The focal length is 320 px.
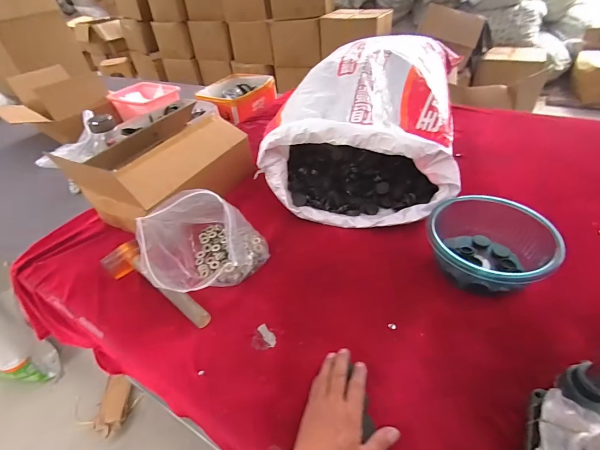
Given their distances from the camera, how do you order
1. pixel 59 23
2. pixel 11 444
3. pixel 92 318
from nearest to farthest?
pixel 92 318 → pixel 11 444 → pixel 59 23

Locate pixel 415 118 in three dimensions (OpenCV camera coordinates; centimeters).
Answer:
(30.4, -28.1, 84.3)

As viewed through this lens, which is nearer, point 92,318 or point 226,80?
point 92,318

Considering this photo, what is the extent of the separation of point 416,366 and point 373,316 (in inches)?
3.79

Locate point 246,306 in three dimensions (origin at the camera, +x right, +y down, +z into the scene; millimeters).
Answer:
(-99, 151, 593)

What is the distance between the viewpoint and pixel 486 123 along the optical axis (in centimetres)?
99.2

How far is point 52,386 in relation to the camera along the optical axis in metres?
1.259

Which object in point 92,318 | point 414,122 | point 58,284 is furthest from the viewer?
point 414,122

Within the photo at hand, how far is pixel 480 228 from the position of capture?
67.1 centimetres

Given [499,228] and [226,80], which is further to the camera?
[226,80]

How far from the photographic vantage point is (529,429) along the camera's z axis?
0.407 m

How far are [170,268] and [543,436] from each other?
0.595m

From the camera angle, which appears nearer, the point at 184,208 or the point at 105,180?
the point at 184,208

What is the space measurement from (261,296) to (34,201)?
0.863 meters

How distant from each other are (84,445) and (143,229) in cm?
104.4

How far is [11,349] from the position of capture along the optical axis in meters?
1.191

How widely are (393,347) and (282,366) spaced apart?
0.180 metres

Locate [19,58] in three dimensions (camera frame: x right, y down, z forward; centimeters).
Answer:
(-152.8, -90.7, 174.1)

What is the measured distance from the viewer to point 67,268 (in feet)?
2.390

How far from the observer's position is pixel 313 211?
2.489 feet

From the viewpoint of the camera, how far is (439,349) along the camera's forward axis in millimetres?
487

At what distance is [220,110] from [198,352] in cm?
96.0

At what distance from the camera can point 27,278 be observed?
70.7 cm
